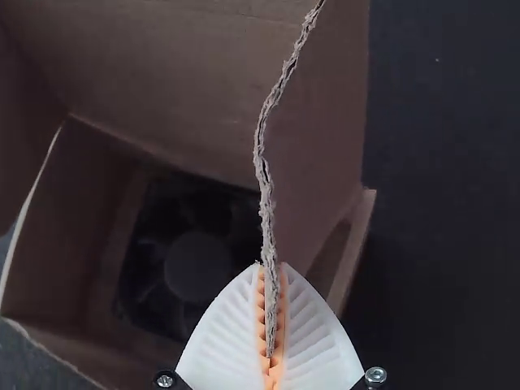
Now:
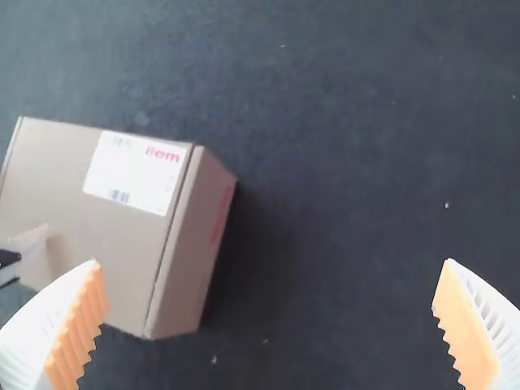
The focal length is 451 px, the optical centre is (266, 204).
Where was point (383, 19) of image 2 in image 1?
out of view
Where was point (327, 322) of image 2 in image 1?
out of view
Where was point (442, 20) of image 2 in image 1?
out of view
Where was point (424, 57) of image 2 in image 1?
out of view
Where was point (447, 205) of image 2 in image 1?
out of view
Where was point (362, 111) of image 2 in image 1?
out of view
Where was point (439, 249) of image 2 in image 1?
out of view
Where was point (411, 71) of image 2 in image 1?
out of view
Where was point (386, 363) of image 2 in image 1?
out of view
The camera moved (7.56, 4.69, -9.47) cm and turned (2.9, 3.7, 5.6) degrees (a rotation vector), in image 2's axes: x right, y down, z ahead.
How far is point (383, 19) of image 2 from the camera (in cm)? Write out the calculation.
Match in image 1: out of view, so can't triangulate
Depth ~ 37.1 cm
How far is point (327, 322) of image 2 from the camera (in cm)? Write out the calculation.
Match in image 1: out of view, so can't triangulate
Depth ~ 32.3 cm
